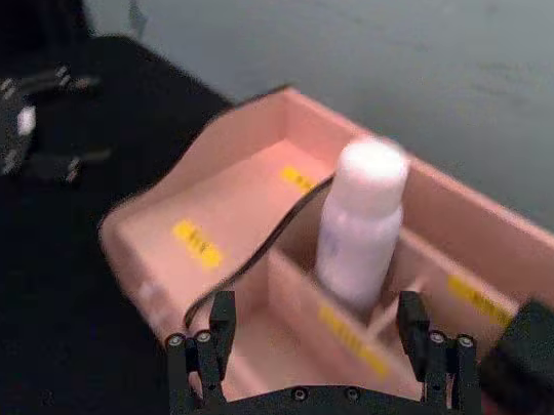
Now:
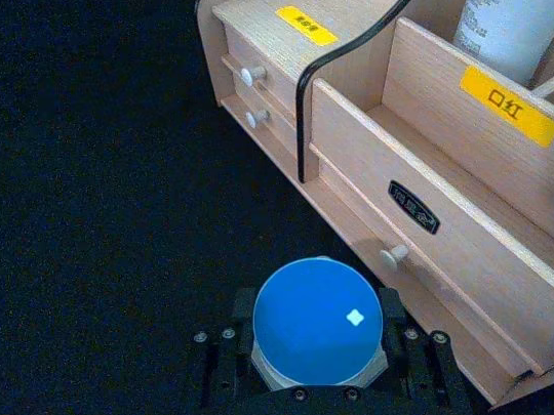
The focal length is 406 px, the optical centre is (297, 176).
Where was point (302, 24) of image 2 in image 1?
[194, 241]
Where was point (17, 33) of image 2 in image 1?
out of view
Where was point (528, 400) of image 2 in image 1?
out of view
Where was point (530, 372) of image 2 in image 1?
out of view
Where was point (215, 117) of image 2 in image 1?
[123, 308]
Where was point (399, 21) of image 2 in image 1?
[269, 258]
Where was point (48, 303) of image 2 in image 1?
out of view
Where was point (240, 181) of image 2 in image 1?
[143, 383]
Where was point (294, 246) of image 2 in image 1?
out of view
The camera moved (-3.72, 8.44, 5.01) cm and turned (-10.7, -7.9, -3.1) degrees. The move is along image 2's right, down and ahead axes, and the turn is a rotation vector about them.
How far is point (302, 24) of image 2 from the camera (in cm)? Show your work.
Same point in image 1: (194, 241)
Lens distortion: small
Corrected for the turn = (194, 241) rotated by (10.7, 7.9, 3.1) degrees = (252, 160)
Parallax in y = 160 - 24 = 136 px
Pixels from centre = 160 - 176 = -16 px
Depth = (focal length × move down - pixels from centre × move ahead) / parallax = (406 × 8.44 - (-16) × 5.01) / 136 = (3426.64 - (-80.16)) / 136 = 3506.8 / 136 = 25.8 cm
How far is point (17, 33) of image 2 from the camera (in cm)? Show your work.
Same point in image 1: out of view, so can't triangulate
Depth ≈ 39.3 cm
